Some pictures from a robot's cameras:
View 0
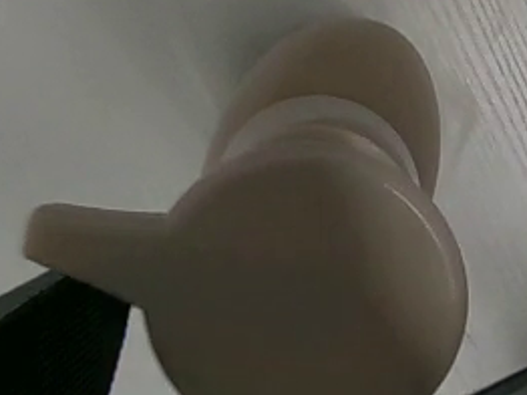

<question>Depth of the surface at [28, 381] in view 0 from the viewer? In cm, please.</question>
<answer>11.4 cm.</answer>
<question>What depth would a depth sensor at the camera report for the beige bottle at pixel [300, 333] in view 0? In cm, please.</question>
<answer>11.6 cm.</answer>
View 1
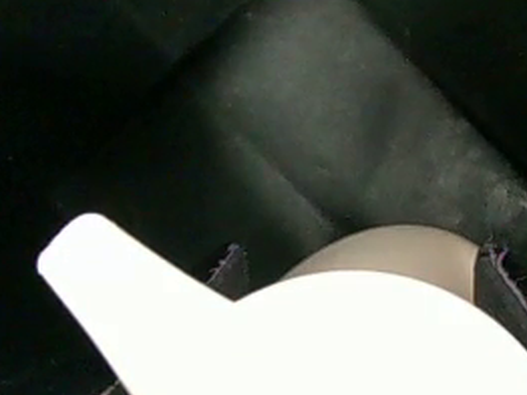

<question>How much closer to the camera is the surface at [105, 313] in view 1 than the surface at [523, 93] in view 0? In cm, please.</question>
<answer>22.3 cm.</answer>
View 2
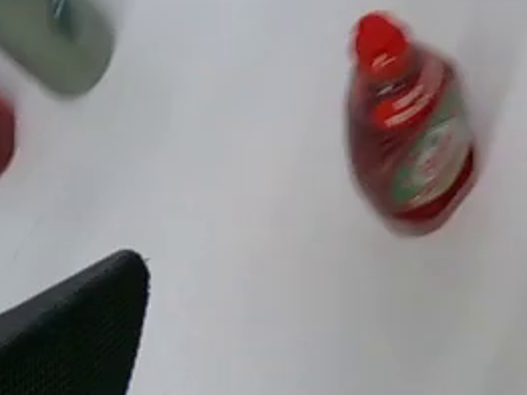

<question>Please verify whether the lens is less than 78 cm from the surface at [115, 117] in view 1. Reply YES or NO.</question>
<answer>YES.</answer>
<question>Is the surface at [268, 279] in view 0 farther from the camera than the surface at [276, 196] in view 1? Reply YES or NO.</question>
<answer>NO.</answer>
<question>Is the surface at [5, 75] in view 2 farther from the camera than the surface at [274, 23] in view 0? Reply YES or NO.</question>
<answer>YES.</answer>
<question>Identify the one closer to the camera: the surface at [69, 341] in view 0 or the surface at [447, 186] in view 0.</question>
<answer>The surface at [69, 341] in view 0.</answer>
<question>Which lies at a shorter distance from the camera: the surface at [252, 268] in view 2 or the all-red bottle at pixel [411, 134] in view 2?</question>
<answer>The all-red bottle at pixel [411, 134] in view 2.</answer>
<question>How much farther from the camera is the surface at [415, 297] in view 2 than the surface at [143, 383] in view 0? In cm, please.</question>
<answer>17.2 cm.</answer>
